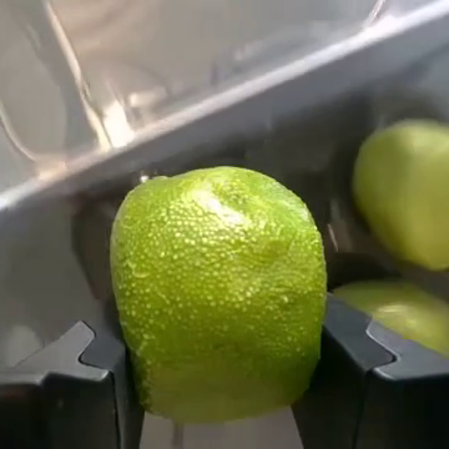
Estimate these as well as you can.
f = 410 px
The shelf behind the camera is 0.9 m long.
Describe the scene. A green lime with bumpy, shiny skin is held between two black gripper jaws. Two more green fruits are partly visible on the right, and behind them is a grey, shiny surface with a pale raised edge running diagonally. Clear, glossy plastic-looking material shows at the upper left.
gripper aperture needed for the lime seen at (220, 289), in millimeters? ~40 millimetres
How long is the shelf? The shelf is 0.9 m long.
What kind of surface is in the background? The background is a smooth, greyish, shiny surface that looks like a container or tray.
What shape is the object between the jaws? Rounded, like a squat barrel
